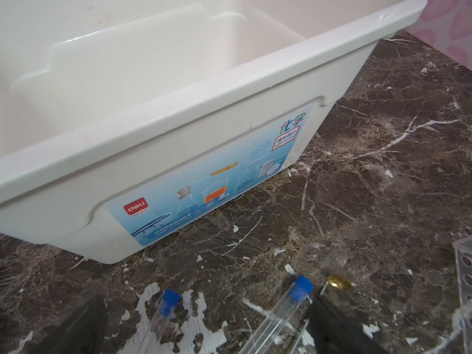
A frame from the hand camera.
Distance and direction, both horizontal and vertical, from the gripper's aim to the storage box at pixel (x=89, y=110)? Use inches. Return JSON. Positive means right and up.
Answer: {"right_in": -5.9, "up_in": 1.9}
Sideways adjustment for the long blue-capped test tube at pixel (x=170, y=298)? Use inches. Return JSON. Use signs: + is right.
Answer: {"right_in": -1.2}
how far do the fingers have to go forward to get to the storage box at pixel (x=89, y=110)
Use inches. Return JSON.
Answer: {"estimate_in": 9.1}
